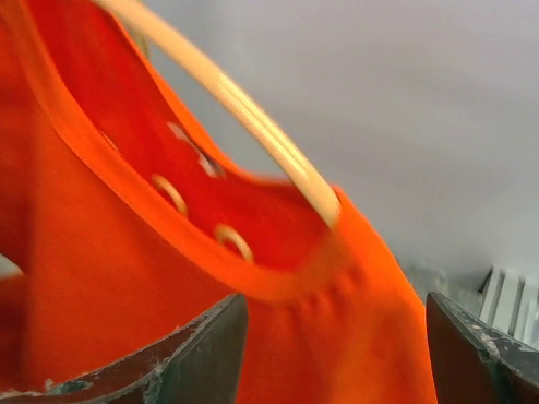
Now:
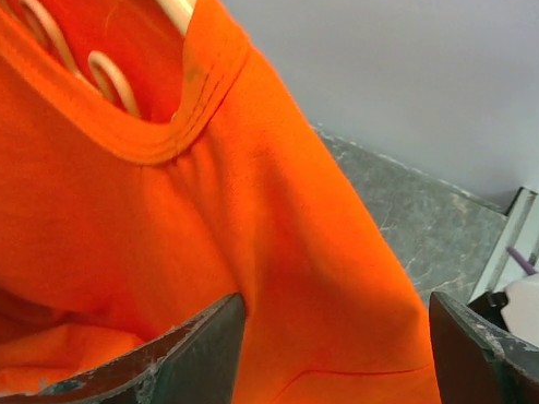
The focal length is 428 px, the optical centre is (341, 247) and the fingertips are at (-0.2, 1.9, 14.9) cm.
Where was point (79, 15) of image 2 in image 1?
[223, 206]
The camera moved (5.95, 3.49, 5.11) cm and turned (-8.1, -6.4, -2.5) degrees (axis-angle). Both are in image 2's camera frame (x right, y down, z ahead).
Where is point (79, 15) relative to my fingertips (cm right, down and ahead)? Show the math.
Same point in image 1: (223, 206)
Lens distortion: small
With the camera's turn undone = (223, 206) rotated by (8.1, 6.4, 2.5) degrees = (274, 141)
Parallax in x = 274 − 79 = 195 px
Pixels from centre = 274 − 341 = -67 px
Depth = (focal length × move right − pixels from centre × move ahead) ÷ parallax = (428 × 5.95 − (-67) × 5.11) ÷ 195 = (2546.6 − (-342.37)) ÷ 195 = 2888.97 ÷ 195 = 14.8 cm
Right of the camera ≈ -9.2 cm
Down from the camera ≈ -8.1 cm
Offset = (right, down, depth) − fingertips = (-9.2, -8.1, 14.8) − (-0.2, 1.9, 14.9) = (-9.0, -10.0, -0.1) cm
Between the fingers? no
